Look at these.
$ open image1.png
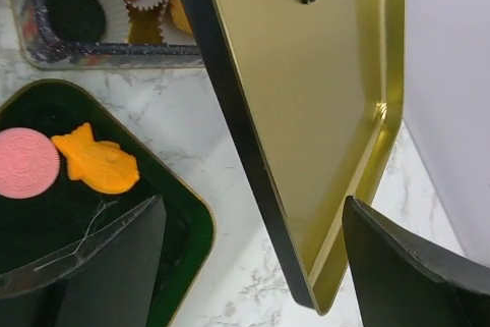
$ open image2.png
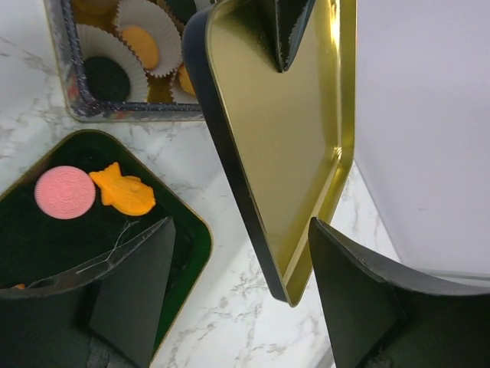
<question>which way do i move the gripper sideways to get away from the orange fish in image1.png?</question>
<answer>right</answer>
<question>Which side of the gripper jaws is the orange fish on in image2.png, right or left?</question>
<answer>left</answer>
